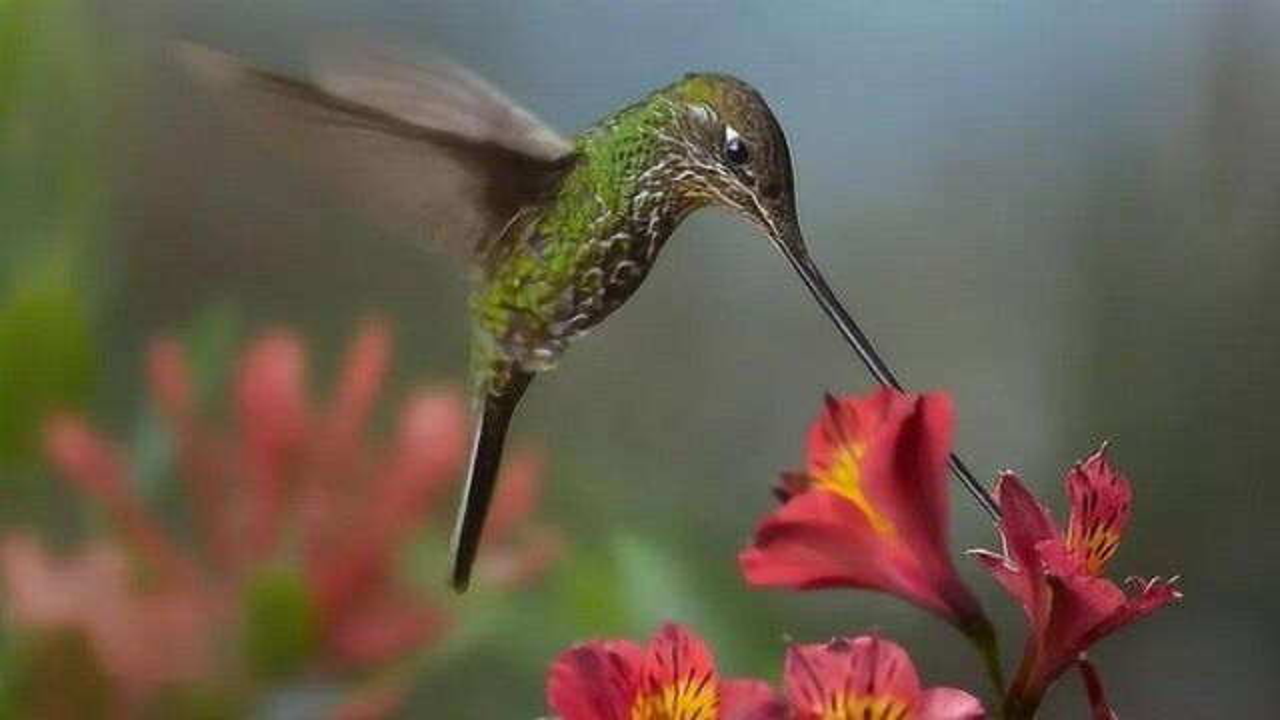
what is distance of the red flower at (871, 509) to the camera
I need it in inches.
about 12.5 inches
Along the viewing direction, how far away is the hummingbird? I need it in inches.
about 14.8 inches
Range to the open flower bloom at (1067, 573)? I need it in inches.
about 11.8 inches
what's the real distance the hummingbird at (533, 207) to the open flower bloom at (1067, 573)
I need it in inches.
about 4.5 inches
the depth at the spot at (525, 341)? I need it in inches.
about 14.7 inches
What's the camera's distance to the spot at (789, 81)? I need it in inches.
about 15.0 inches
